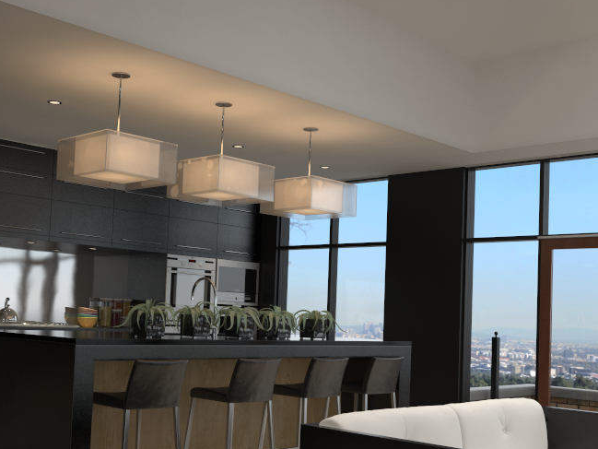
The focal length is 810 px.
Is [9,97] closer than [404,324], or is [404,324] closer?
[9,97]

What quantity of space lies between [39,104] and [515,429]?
4.03 m

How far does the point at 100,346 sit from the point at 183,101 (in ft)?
7.17

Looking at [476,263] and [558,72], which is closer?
[558,72]

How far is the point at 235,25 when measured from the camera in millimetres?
5237

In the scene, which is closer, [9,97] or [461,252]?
[9,97]

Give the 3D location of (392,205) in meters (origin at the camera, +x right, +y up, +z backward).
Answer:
(0.96, 0.20, -8.51)

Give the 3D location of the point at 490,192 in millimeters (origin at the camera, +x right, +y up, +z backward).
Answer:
(1815, 300, -7898)

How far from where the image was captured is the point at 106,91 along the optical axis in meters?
5.64

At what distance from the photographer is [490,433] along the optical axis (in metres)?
4.42

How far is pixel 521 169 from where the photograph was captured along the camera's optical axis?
7.71 m

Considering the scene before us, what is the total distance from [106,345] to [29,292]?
4.16m

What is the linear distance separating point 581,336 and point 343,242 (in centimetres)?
284

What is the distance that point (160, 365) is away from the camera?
447 centimetres

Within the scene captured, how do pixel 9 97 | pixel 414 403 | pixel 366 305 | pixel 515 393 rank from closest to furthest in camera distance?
pixel 9 97, pixel 515 393, pixel 414 403, pixel 366 305

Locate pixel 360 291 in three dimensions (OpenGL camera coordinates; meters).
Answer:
(0.66, -0.73, -8.79)

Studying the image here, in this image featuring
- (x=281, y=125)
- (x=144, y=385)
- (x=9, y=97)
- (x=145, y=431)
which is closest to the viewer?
(x=144, y=385)

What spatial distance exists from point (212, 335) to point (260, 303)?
3.94 meters

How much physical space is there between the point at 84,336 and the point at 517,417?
2507mm

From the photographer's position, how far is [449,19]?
6657 mm

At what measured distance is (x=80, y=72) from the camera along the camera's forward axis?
5.20m

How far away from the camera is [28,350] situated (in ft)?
14.9

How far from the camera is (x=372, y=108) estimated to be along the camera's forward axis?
20.6 feet
